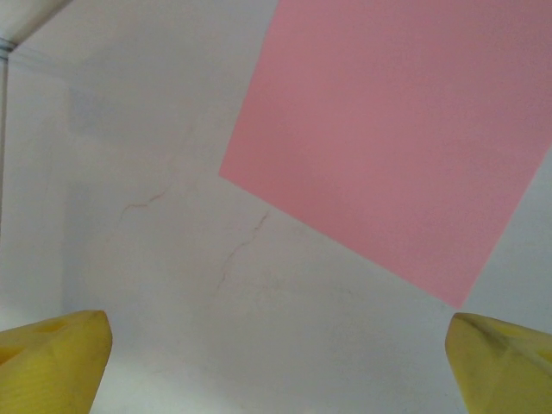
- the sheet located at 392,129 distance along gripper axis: 12.9 cm
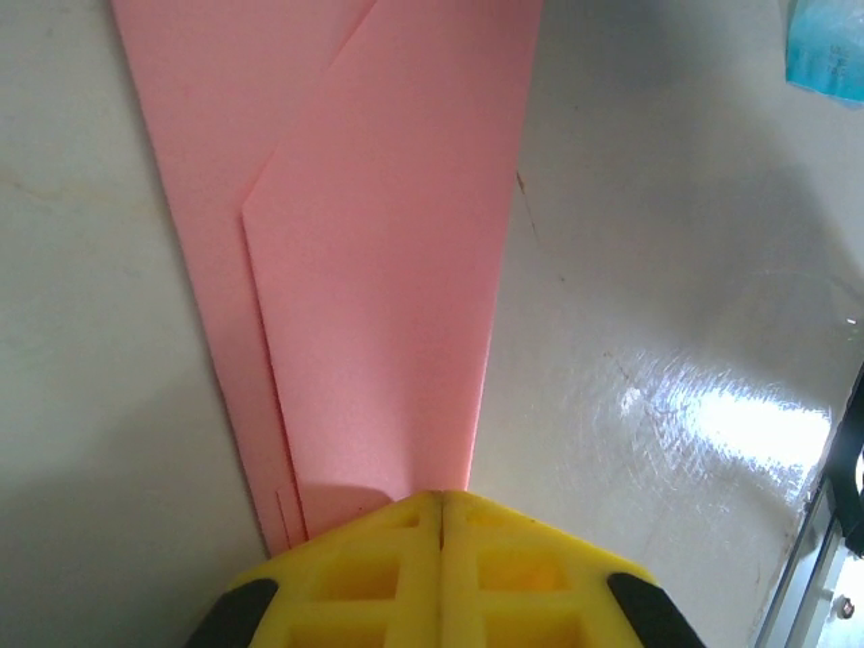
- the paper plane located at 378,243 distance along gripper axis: 1.3 cm
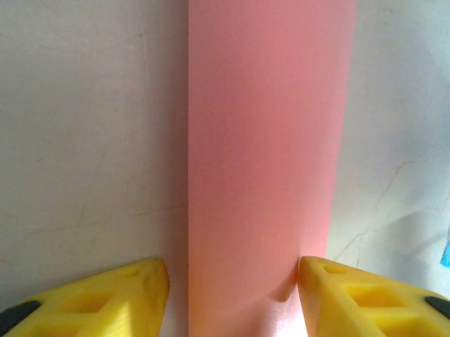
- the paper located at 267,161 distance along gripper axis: 2.7 cm
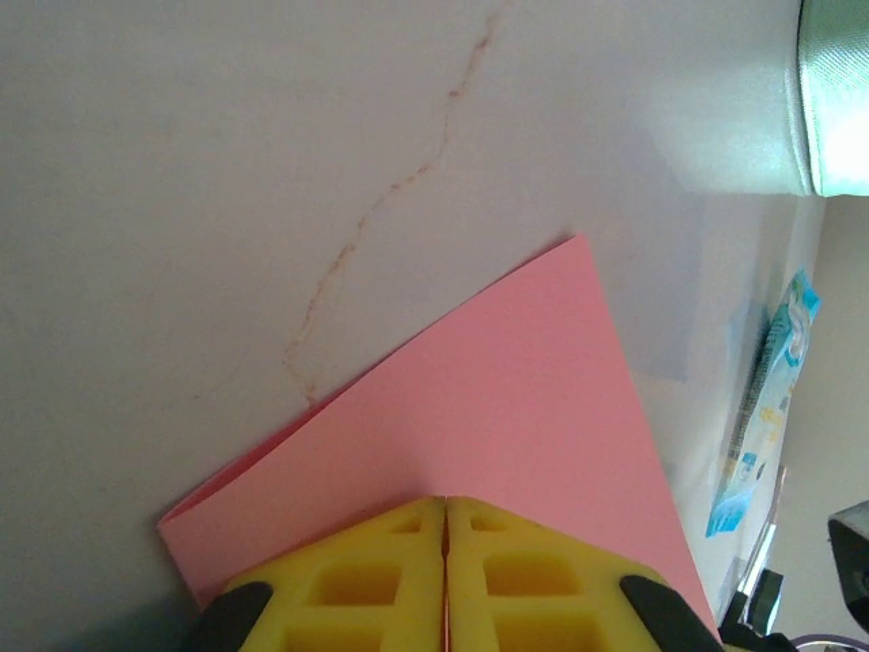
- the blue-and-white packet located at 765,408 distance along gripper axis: 20.2 cm
